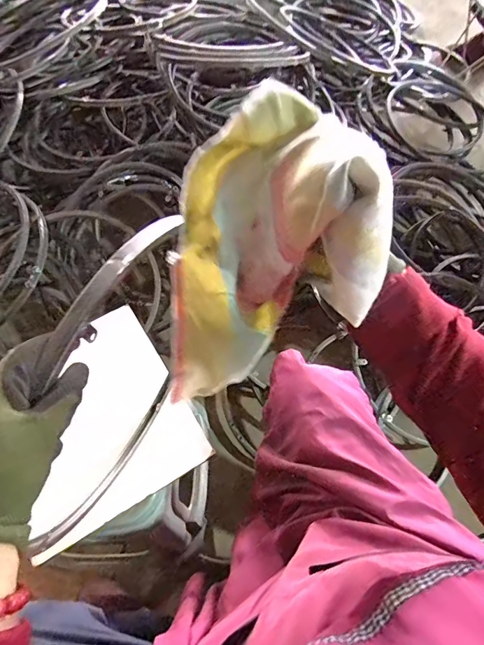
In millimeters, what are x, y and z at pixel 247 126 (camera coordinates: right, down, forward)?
(3, -113, 237)

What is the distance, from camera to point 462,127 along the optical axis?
1.431 metres

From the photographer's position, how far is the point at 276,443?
1.956 feet

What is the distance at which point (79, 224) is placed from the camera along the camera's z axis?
105.2cm

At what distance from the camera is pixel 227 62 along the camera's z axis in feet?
3.378

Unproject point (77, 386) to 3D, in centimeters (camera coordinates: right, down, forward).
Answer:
(-12.1, 4.7, 30.3)

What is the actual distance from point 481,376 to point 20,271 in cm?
101.7

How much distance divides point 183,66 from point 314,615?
3.869ft

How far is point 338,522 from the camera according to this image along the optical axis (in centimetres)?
49.0

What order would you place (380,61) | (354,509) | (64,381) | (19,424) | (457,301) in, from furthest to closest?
(380,61), (457,301), (354,509), (64,381), (19,424)

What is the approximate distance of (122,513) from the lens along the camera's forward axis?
1.978 ft

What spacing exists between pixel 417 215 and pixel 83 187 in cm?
88.8

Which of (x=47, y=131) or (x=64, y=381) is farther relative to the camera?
(x=47, y=131)

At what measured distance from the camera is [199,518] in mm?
795

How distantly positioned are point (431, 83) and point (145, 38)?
41.21 inches

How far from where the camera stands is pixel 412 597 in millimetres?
252

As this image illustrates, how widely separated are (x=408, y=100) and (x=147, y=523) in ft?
5.282

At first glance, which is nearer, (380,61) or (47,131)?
(47,131)

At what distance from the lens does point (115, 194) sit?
3.441 feet

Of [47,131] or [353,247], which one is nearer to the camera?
[353,247]

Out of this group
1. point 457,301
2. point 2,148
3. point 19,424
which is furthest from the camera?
point 2,148

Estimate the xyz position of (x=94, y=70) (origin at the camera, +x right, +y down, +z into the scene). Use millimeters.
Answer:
(-454, -774, 1260)
